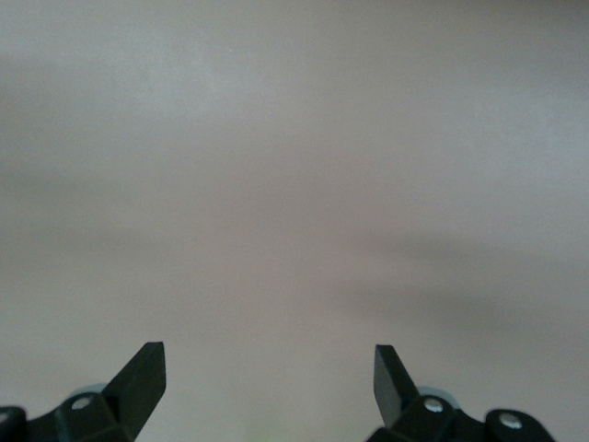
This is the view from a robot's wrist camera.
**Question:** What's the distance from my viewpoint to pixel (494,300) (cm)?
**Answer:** Estimated at 55.1 centimetres.

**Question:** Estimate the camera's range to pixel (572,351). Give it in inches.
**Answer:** Approximately 22.1 inches.

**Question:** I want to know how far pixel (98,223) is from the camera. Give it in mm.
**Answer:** Its depth is about 559 millimetres.

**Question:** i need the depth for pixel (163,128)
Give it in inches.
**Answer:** Somewhere near 20.6 inches.

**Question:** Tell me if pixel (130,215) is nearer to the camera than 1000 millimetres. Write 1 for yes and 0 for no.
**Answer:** 1

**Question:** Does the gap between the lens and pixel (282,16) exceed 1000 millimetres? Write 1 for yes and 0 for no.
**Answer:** 0

